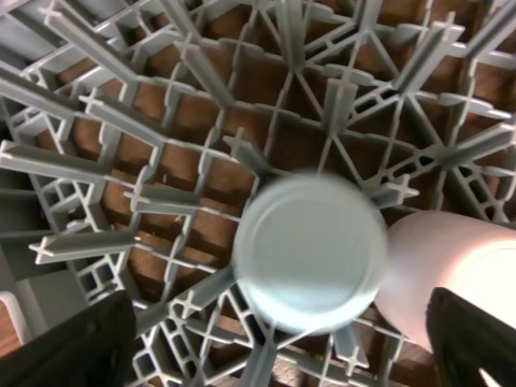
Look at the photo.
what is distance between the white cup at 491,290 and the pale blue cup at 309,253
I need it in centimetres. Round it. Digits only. 7
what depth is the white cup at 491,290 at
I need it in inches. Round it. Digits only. 5
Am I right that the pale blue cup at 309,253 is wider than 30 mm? yes
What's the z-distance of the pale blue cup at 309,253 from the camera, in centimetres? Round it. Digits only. 13
